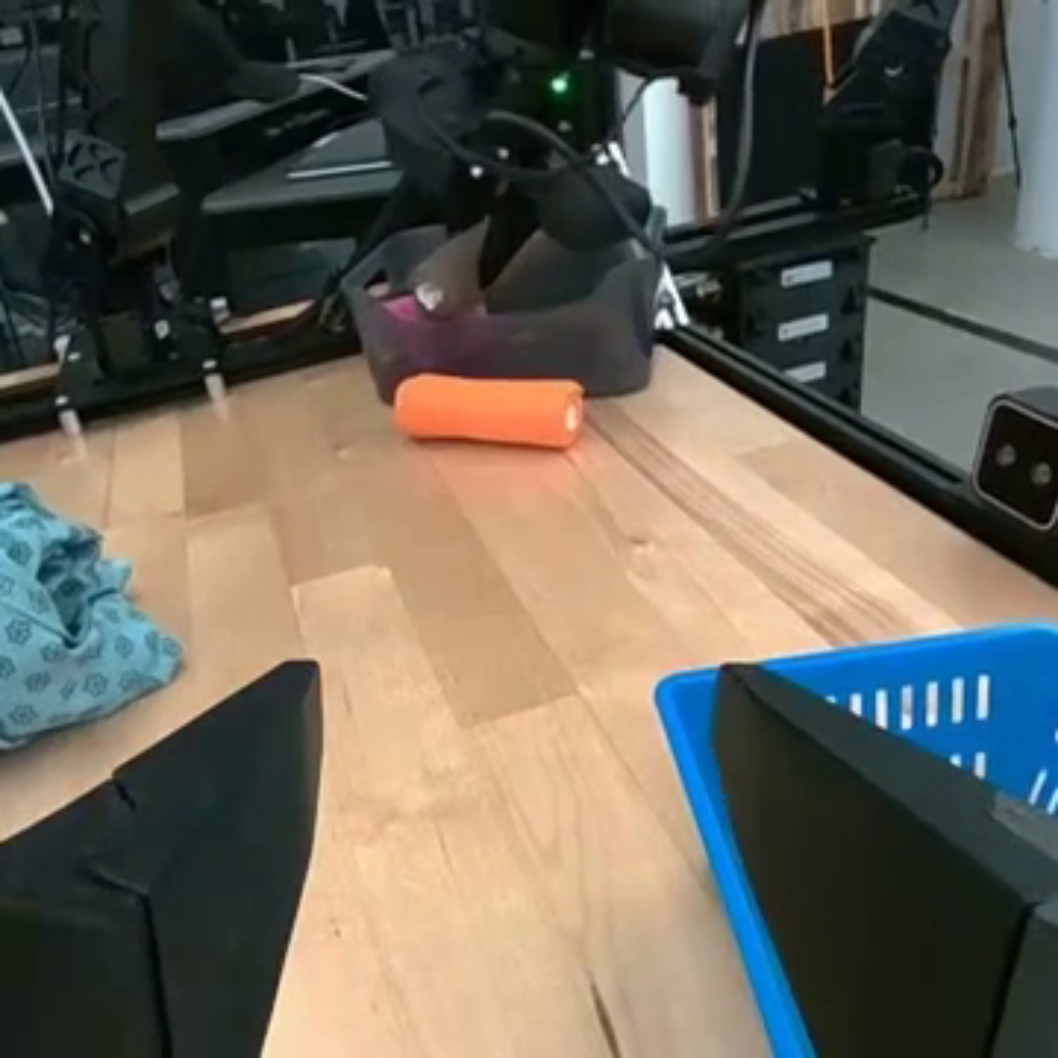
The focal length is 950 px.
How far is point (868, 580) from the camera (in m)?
0.408
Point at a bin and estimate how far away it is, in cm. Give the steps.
Position in the image: (539, 345)
Endpoints: (354, 315), (654, 308)
Size in pixels = √((654 − 354)² + (315 − 308)²) = 300 px
Actual size ≈ 19.5 cm
Depth = focal length × actual size ÷ size in pixels = 950 × 19.5 ÷ 300 = 61.8 cm
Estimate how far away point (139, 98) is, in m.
0.608
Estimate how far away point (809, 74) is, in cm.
76.8
